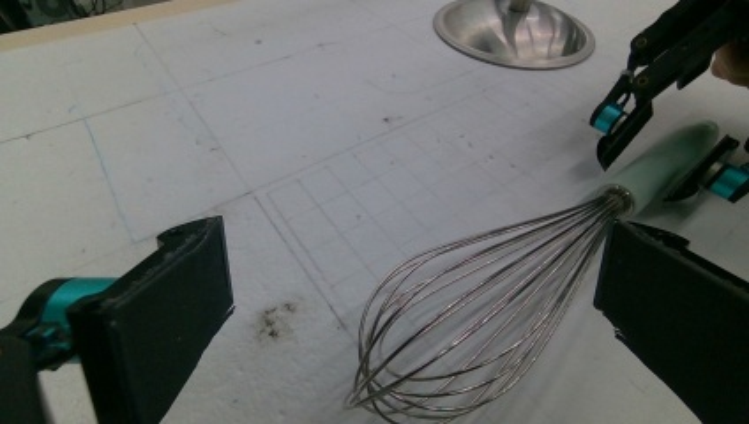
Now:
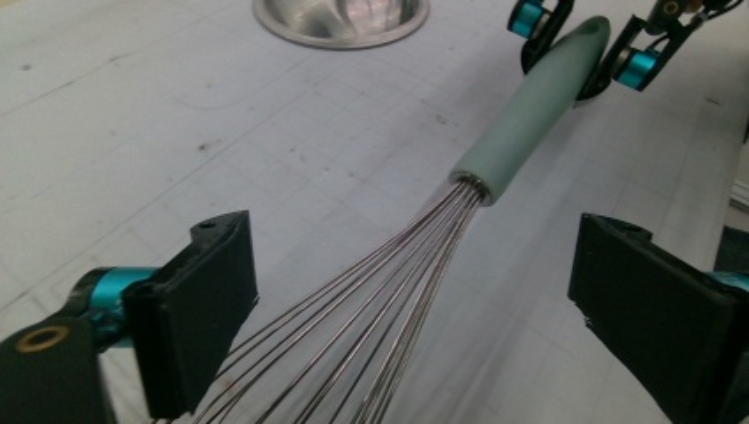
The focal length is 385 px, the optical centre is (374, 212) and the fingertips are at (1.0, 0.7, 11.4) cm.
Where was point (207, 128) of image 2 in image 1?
[391, 106]
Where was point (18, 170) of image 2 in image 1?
[249, 109]
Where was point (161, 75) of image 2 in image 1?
[356, 61]
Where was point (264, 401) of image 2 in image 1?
[424, 317]
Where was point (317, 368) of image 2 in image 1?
[473, 305]
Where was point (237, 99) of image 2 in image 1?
[417, 90]
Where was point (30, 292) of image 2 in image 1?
[253, 193]
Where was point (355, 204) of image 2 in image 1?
[516, 189]
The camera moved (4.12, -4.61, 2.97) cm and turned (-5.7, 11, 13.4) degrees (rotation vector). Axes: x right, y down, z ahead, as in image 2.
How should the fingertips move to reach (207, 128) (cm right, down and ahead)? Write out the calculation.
Match in image 1: (391, 106)
Lens distortion: small
Corrected for the turn = (391, 106) rotated by (5.7, -11, -13.4) degrees = (285, 69)
Shift in x = 285 - 207 = 78 px
Pixels from centre = 285 - 374 = -89 px
Depth = (focal length * move right - pixels from centre * move ahead) / shift = (385 * 4.12 - (-89) * 2.97) / 78 = (1586.2 - (-264.33)) / 78 = 1850.53 / 78 = 23.7 cm
Right of the camera = (x - centre x) * depth / focal length = (207 - 374) * 23.7 / 385 = -10.3 cm
Down from the camera = (y - centre y) * depth / focal length = (128 - 212) * 23.7 / 385 = -5.2 cm
From the fingertips = (right, down, depth) - fingertips = (-10.3, -5.2, 23.7) - (1.0, 0.7, 11.4) = (-11.3, -5.9, 12.3) cm
Between the fingers? no
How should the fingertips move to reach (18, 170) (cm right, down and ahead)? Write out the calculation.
Match in image 1: (249, 109)
Lens distortion: small
Corrected for the turn = (249, 109) rotated by (5.7, -11, -13.4) degrees = (127, 101)
Shift in x = 127 - 18 = 109 px
Pixels from centre = 127 - 374 = -247 px
Depth = (focal length * move right - pixels from centre * move ahead) / shift = (385 * 4.12 - (-247) * 2.97) / 109 = (1586.2 - (-733.59)) / 109 = 2319.79 / 109 = 21.3 cm
Right of the camera ~ -19.9 cm
Down from the camera ~ -2.3 cm
From the fingertips = (right, down, depth) - fingertips = (-19.9, -2.3, 21.3) - (1.0, 0.7, 11.4) = (-20.9, -3.0, 9.9) cm
Between the fingers? no
